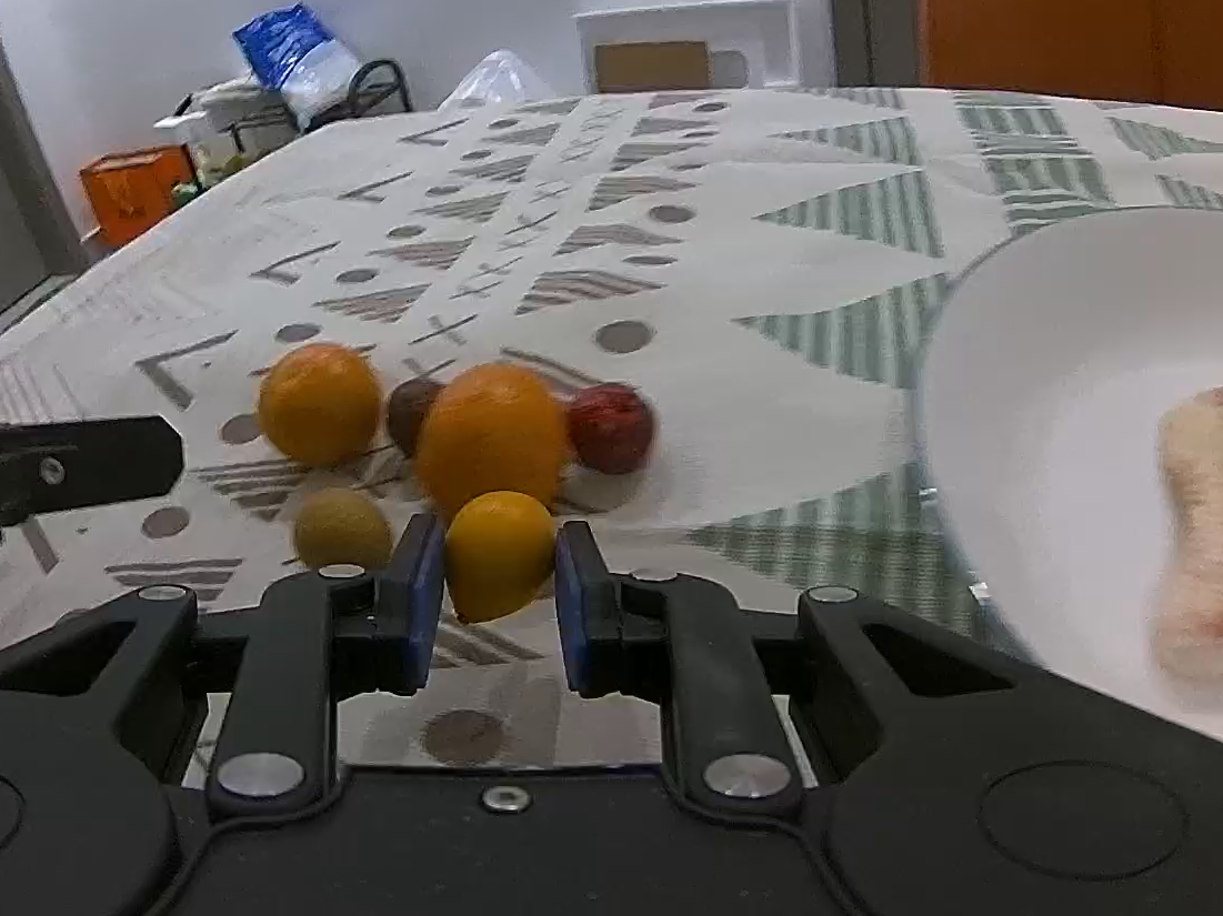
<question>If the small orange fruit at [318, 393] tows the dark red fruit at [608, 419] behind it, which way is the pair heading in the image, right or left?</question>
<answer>left</answer>
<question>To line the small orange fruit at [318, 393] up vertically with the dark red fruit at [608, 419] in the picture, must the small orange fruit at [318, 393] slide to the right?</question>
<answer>yes</answer>
